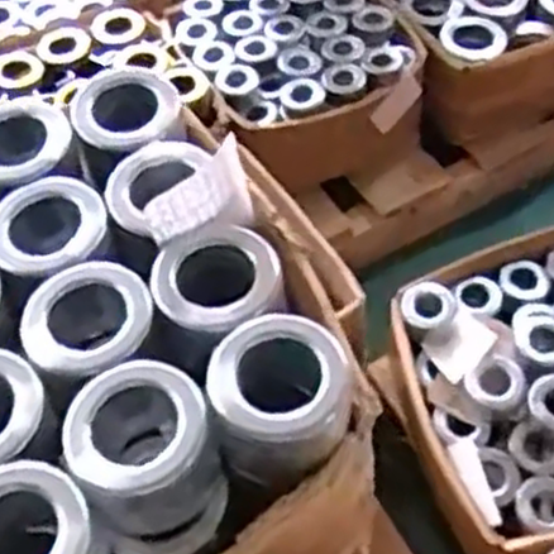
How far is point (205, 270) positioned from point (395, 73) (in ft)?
2.954

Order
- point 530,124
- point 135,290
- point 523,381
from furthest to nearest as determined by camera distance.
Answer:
point 530,124
point 523,381
point 135,290

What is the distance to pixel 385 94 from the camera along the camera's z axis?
1.362 meters

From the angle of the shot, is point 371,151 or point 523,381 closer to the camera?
point 523,381

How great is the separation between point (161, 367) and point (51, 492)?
7.9cm

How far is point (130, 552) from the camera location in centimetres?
49.1

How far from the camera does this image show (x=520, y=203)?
162.2 cm

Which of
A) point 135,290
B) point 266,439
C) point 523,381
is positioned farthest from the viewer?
point 523,381

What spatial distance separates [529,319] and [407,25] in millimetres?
591

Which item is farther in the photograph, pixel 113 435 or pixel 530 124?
pixel 530 124

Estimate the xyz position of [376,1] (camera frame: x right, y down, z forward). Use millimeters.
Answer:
(162, -446, 1497)

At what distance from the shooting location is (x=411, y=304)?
112.5 centimetres

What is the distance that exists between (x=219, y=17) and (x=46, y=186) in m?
0.963

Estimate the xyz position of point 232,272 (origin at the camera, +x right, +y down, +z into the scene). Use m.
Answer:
(-0.026, -0.003, 0.555)

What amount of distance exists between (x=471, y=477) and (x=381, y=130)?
0.601m

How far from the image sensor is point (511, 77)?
1.501 m

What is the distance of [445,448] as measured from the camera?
1051 mm

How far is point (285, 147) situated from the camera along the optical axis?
1.364m

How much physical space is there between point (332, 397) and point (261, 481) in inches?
2.57

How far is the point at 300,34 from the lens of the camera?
1451 mm

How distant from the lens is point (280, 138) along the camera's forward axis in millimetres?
1351

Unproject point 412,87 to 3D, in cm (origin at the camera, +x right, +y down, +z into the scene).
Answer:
(20.7, -28.7, 141.4)

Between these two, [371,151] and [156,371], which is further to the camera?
[371,151]
